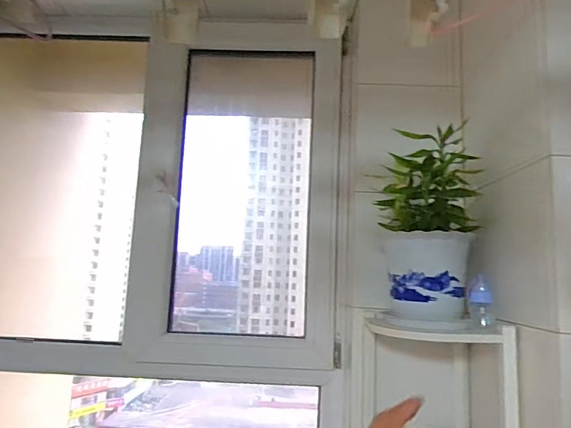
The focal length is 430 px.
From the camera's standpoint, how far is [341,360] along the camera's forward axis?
119.2 cm

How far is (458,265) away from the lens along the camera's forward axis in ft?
3.03

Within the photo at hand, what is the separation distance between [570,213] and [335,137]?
68.6 cm

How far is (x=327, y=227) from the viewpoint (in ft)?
4.09

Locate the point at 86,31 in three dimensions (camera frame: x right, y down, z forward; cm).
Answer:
(-74.1, -68.0, 161.6)

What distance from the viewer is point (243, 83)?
1512 mm

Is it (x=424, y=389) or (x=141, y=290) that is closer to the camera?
(x=424, y=389)

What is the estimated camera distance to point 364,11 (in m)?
1.17

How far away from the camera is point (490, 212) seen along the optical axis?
0.97m

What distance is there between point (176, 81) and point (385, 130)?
2.163ft

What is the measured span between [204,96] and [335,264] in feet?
2.28

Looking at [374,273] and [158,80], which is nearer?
[374,273]

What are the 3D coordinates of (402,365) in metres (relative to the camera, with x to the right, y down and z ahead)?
(0.290, 0.375, 1.076)

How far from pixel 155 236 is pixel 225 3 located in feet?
2.56

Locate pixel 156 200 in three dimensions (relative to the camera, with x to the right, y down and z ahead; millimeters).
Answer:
(-358, -38, 1209)

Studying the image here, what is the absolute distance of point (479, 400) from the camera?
1.03 meters

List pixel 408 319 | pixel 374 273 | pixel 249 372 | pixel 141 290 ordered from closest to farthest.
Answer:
pixel 408 319
pixel 374 273
pixel 141 290
pixel 249 372

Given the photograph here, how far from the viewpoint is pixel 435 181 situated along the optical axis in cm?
98.0

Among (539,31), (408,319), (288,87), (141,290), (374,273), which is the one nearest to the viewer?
(539,31)

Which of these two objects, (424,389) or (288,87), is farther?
(288,87)

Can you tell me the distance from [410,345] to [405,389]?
10.8 centimetres

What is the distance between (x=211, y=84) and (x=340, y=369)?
0.96m

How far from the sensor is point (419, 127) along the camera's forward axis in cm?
121.0
